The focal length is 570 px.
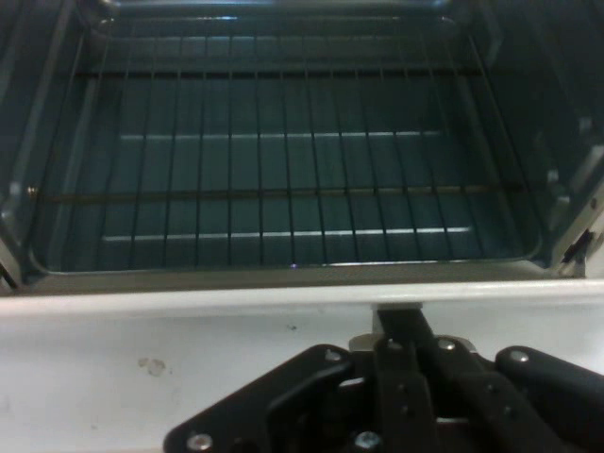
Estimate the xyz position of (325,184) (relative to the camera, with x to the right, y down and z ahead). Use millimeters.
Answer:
(17, -32, 438)

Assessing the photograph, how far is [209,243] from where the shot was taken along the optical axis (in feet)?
1.34

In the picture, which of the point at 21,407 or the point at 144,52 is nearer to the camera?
the point at 21,407

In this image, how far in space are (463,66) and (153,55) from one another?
27.4 centimetres

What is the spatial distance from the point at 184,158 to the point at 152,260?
0.303 feet

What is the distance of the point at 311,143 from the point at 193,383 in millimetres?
205

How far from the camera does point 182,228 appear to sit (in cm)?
41.5

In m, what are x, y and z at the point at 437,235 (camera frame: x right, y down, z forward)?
(0.098, 0.007, 0.414)

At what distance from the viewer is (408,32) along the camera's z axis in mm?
532

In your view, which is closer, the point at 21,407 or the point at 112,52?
the point at 21,407

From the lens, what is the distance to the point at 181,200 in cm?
42.8

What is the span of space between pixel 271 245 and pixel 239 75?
0.18 m

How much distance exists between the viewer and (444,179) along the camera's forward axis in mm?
442

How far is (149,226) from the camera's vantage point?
0.42 m

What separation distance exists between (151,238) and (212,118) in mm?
121

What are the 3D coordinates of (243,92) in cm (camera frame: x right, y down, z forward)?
(-5.1, -11.5, 49.1)

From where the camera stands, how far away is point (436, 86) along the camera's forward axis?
1.625 feet

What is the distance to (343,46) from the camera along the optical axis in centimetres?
52.1

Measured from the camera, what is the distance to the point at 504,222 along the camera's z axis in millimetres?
418

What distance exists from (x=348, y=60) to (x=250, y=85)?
91 millimetres
